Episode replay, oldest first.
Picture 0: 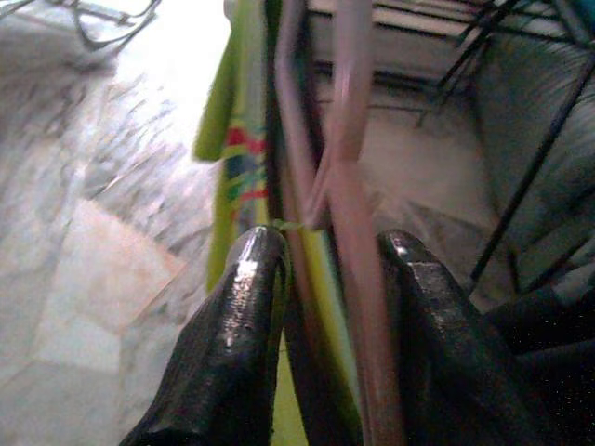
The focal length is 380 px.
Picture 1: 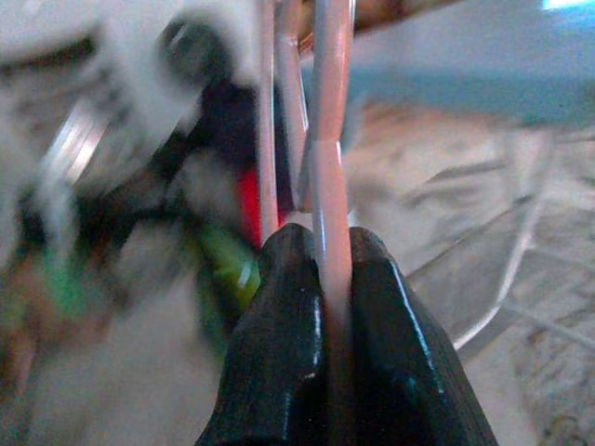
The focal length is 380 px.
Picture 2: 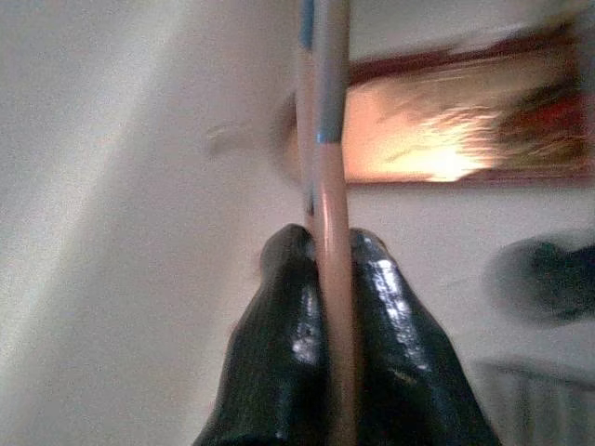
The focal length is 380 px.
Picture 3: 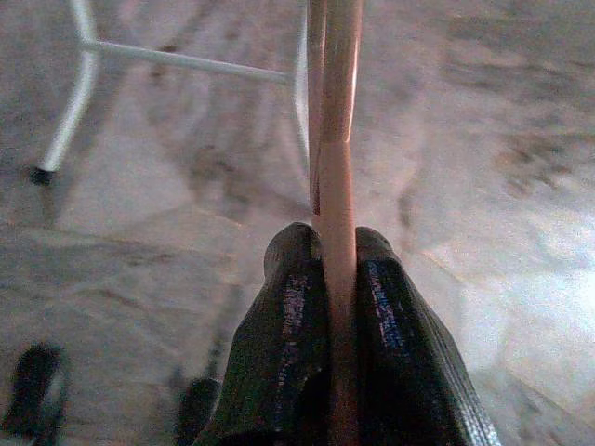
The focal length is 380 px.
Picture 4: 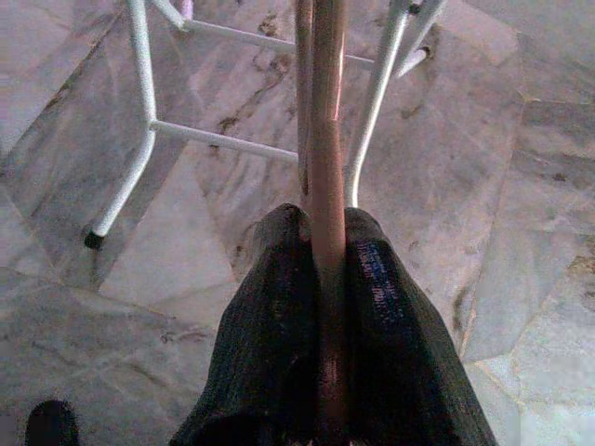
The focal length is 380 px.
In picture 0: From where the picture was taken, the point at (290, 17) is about 14.0 cm away.
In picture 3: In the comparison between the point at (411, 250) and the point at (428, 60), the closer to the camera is the point at (411, 250).
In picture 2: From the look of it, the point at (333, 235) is 7.1 cm from the camera.
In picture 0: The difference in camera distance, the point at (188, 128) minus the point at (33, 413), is 45.5 cm.
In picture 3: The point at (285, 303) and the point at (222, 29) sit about 87.0 cm from each other.
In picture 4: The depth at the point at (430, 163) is 77.6 cm.
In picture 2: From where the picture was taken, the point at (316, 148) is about 7.6 cm away.
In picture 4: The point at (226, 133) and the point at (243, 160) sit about 7.1 cm from each other.
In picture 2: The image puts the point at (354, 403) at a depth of 6.2 cm.
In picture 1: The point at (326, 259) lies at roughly 7.0 cm from the camera.
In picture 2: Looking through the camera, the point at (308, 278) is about 6.6 cm away.
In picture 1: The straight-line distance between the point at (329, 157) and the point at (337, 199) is 0.9 cm.
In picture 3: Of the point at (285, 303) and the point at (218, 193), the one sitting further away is the point at (218, 193).
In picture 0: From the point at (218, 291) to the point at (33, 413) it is 84.6 cm.
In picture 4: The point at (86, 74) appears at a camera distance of 81.3 cm.
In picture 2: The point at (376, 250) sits 7.2 cm from the camera.
